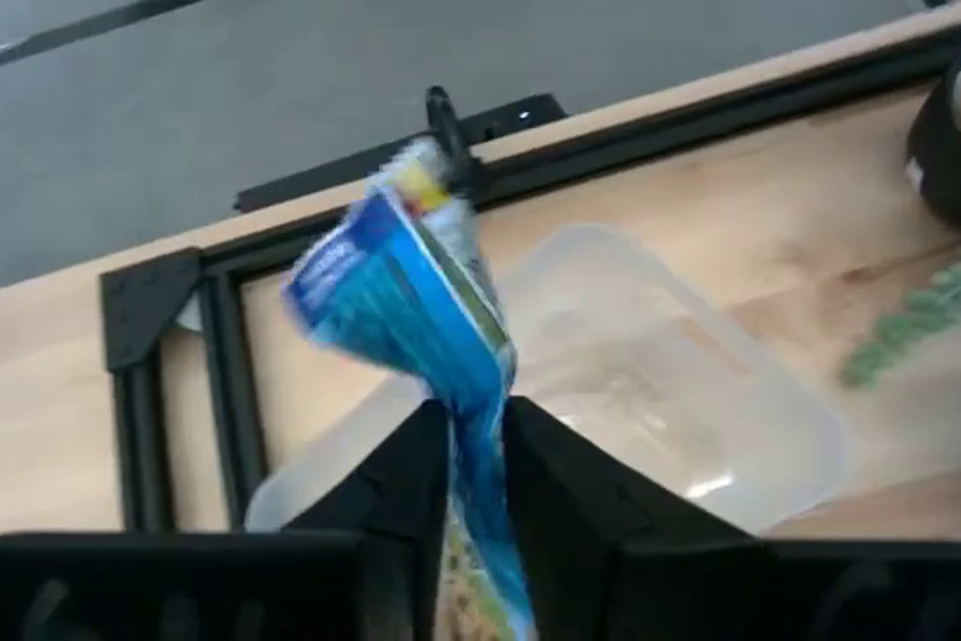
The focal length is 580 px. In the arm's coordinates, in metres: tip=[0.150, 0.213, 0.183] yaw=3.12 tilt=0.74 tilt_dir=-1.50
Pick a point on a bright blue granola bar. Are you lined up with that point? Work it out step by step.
Bright blue granola bar: at (395, 285)
Spot straight below the gripper: (478, 426)
Offset right in the picture ~ -0.012 m
Offset up in the picture ~ 0.017 m
Picture right, in the arm's axes = (cos(yaw), sin(yaw)) = (cos(3.12), sin(3.12)) = (-1.000, 0.022)
Picture up, in the arm's axes = (-sin(yaw), cos(yaw)) = (-0.022, -1.000)
Move = offset right * picture right + offset up * picture up = -0.012 * (-1.000, 0.022) + 0.017 * (-0.022, -1.000) = (0.012, -0.017) m
New position = tip + move = (0.150, 0.213) + (0.012, -0.017) = (0.162, 0.196) m
Distance to move = sqrt(0.012**2 + (-0.017)**2) = 0.021 m
Lined up (within 0.02 m)? 0.021 >= 0.02, so no
